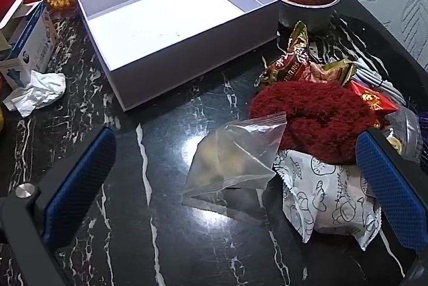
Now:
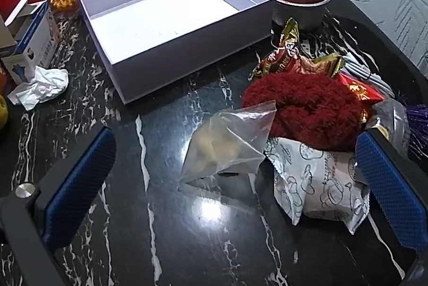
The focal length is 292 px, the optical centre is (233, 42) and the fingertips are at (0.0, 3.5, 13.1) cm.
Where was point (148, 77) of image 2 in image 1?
[149, 82]
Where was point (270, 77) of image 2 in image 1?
[279, 86]
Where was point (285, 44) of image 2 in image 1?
[294, 49]
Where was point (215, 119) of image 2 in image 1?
[221, 131]
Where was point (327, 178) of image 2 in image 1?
[340, 194]
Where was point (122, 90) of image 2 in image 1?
[121, 96]
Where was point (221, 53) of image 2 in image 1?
[225, 57]
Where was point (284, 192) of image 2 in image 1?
[294, 208]
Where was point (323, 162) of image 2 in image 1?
[336, 177]
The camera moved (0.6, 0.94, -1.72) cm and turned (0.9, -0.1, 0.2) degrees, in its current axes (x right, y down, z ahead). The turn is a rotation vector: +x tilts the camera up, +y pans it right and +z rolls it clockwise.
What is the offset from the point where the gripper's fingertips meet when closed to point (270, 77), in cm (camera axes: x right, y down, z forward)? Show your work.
Same point in image 1: (279, 86)
Lens distortion: small
With the camera's turn undone = (279, 86) rotated by (-0.9, 0.1, -0.2) degrees = (280, 91)
Disparity in y = 91 − 77 = 14 px
Pixels from centre = 91 − 42 = 49 px
Depth = (focal length × move down − pixels from centre × move ahead) ÷ disparity = (292 × 0.94 − 49 × (-1.72)) ÷ 14 = (274.48 − (-84.28)) ÷ 14 = 358.76 ÷ 14 = 25.6 cm
Right of the camera ≈ 3.4 cm
Down from the camera ≈ 3.1 cm
Offset = (right, down, depth) − fingertips = (3.4, 3.1, 25.6) − (0.0, 3.5, 13.1) = (3.4, -0.4, 12.5) cm
Would closing now pinch that exact spot? no
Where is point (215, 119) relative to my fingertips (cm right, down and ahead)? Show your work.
Same point in image 1: (221, 131)
Lens distortion: too large to triangulate
Depth by eye ≈ 23.1 cm
Right of the camera = (x − centre x) × depth ÷ focal length = (215 − 233) × 23.1 ÷ 292 = -1.4 cm
Down from the camera = (y − centre y) × depth ÷ focal length = (119 − 42) × 23.1 ÷ 292 = 6.1 cm
Offset = (right, down, depth) − fingertips = (-1.4, 6.1, 23.1) − (0.0, 3.5, 13.1) = (-1.4, 2.6, 10.0) cm
Would closing now pinch that exact spot? no
